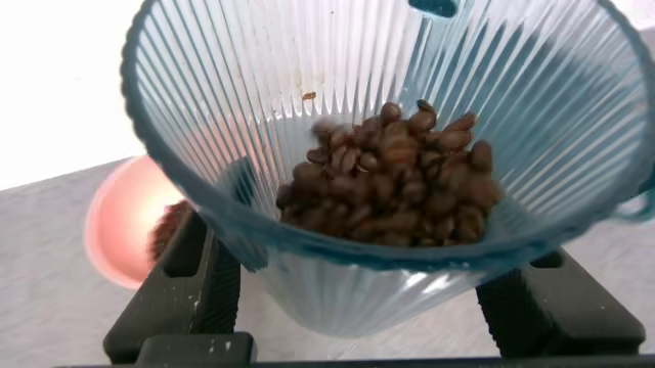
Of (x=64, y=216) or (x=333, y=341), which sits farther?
(x=64, y=216)

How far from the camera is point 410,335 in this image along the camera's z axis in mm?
307

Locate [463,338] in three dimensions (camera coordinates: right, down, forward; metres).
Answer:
(0.131, 0.144, 0.303)

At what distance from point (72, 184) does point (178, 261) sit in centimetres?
43.0

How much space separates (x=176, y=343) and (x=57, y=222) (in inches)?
16.92

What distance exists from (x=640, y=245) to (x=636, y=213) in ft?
0.318

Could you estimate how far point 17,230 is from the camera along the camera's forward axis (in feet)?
1.250

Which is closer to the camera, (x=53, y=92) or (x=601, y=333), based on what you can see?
(x=601, y=333)

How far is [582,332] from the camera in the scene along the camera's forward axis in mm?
66

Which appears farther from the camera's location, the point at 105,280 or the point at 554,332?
the point at 105,280

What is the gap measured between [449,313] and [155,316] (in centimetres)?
30.7

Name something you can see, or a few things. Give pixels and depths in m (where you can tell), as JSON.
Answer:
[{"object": "solid", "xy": [395, 179]}, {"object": "pink bowl", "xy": [118, 219], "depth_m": 0.324}, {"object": "cup", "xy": [339, 123]}]

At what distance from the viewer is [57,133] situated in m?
0.372

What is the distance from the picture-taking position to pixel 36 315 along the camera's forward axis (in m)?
0.333

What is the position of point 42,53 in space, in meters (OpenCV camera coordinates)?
(-0.258, -0.120, 0.303)

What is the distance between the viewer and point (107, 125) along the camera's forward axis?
384mm

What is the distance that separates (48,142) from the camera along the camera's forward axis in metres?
0.378

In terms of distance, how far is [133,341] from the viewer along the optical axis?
65 millimetres
